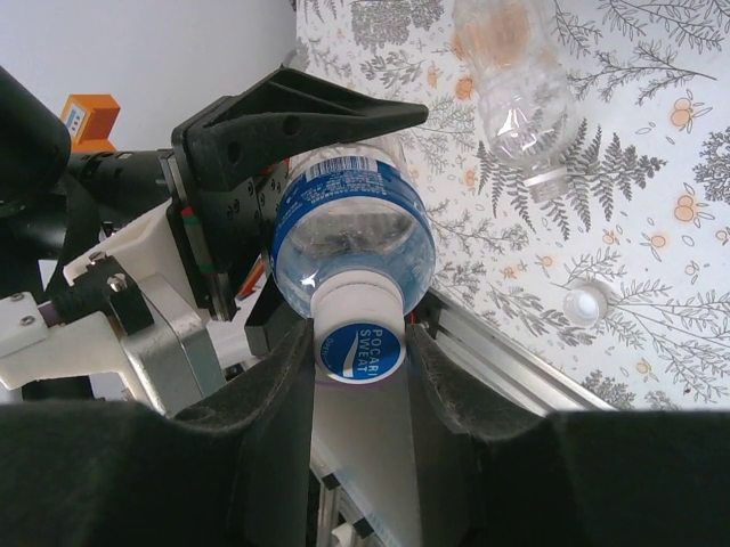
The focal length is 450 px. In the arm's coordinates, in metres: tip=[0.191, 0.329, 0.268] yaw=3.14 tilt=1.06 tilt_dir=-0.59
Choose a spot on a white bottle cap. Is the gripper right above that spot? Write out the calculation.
White bottle cap: pixel (358, 302)
Spot straight below the gripper: (696, 222)
Gap right in the image ≈ 0.008 m (as if seen from straight overhead; perspective puts the point's pixel left of the landing spot)
Gap up in the image ≈ 0.014 m (as if seen from straight overhead; perspective puts the point's pixel below the landing spot)
Image right, in the arm's axes = (cos(yaw), sin(yaw)) = (cos(3.14), sin(3.14)) = (-1.000, 0.002)
Image up, in the arm's axes = (-sin(yaw), cos(yaw)) = (-0.002, -1.000)
Move = gap right × image right + gap up × image up = 0.008 × (-1.000, 0.002) + 0.014 × (-0.002, -1.000) = (-0.008, -0.014) m
New position = tip + move = (0.191, 0.329) + (-0.008, -0.014) = (0.183, 0.315) m
Length of the move = √((-0.008)² + (-0.014)²) = 0.016 m
Lined up (within 0.02 m)? 0.016 < 0.02, so yes
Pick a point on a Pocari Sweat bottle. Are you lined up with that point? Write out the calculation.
Pocari Sweat bottle: pixel (354, 256)
Spot straight below the gripper: (696, 222)
Gap right in the image ≈ -0.013 m
Gap up in the image ≈ 0.021 m (as if seen from straight overhead; perspective puts the point's pixel below the landing spot)
Image right, in the arm's axes = (cos(yaw), sin(yaw)) = (cos(3.14), sin(3.14)) = (-1.000, 0.002)
Image up, in the arm's axes = (-sin(yaw), cos(yaw)) = (-0.002, -1.000)
Move = gap right × image right + gap up × image up = -0.013 × (-1.000, 0.002) + 0.021 × (-0.002, -1.000) = (0.013, -0.021) m
New position = tip + move = (0.191, 0.329) + (0.013, -0.021) = (0.204, 0.308) m
Length of the move = √(0.013² + (-0.021)²) = 0.025 m
Lined up (within 0.02 m)? 0.025 ≥ 0.02, so no
